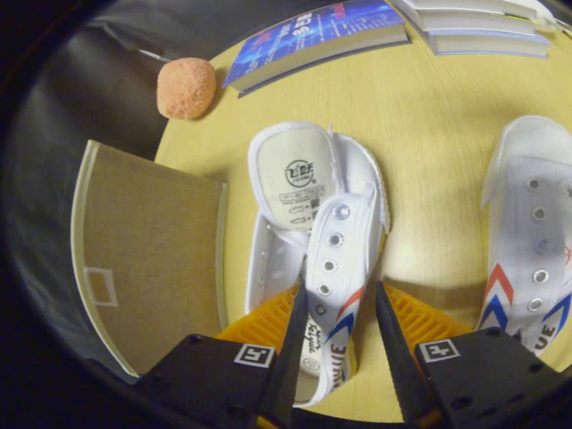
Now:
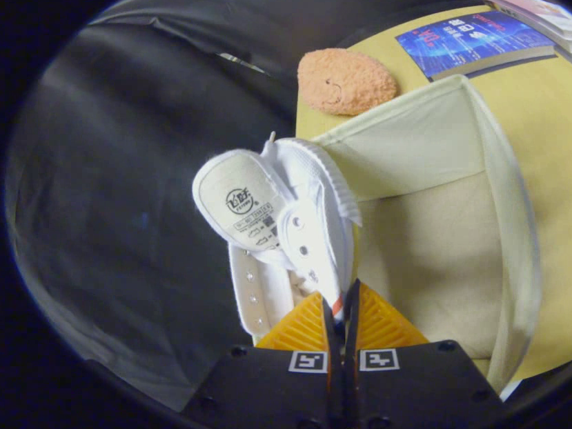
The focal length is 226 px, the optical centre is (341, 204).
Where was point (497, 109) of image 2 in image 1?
[262, 119]
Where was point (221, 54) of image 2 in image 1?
[141, 51]
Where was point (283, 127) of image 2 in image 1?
hidden
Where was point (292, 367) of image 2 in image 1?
on the gripper
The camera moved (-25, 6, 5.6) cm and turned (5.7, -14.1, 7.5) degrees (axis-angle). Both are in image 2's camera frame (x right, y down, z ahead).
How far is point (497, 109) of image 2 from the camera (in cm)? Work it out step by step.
Same point in image 1: (262, 119)
Lens distortion: too large to triangulate
Estimated depth ≈ 22.0 cm
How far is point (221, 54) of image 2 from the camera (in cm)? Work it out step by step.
Same point in image 1: (141, 51)
Lens distortion: too large to triangulate
Estimated depth ≈ 43.8 cm
